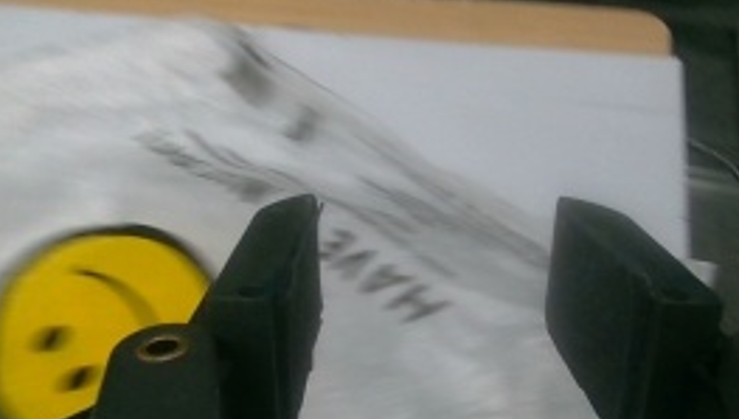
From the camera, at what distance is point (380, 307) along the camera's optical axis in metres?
0.236

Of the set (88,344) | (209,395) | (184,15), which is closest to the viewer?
(209,395)

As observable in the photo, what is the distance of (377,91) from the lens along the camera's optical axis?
0.342m

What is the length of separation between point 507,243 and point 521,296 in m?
0.028

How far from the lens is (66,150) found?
324 millimetres

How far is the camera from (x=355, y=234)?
0.262m

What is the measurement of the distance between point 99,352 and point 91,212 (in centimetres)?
8.3

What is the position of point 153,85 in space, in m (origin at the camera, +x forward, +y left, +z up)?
(0.365, 0.127, 0.072)

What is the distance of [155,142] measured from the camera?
0.322m

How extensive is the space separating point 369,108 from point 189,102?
0.332ft

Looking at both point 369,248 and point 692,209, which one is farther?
point 692,209

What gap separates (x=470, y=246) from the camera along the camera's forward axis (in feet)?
0.838

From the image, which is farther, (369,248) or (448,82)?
(448,82)

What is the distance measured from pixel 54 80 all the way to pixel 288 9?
0.559ft

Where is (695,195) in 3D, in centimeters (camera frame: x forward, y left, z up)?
(119.1, -64.7, 2.8)

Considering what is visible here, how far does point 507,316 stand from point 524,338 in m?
0.011

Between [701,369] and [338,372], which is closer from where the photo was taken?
[701,369]

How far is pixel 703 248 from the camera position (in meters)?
1.094

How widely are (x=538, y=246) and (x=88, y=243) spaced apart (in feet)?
0.640

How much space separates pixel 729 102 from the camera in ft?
4.502

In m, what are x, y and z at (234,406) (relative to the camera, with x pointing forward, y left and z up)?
(0.074, 0.016, -0.024)

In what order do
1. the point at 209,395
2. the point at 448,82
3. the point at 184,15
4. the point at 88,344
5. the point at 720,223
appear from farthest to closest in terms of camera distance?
the point at 720,223 → the point at 184,15 → the point at 448,82 → the point at 88,344 → the point at 209,395

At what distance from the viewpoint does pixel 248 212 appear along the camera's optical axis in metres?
0.280
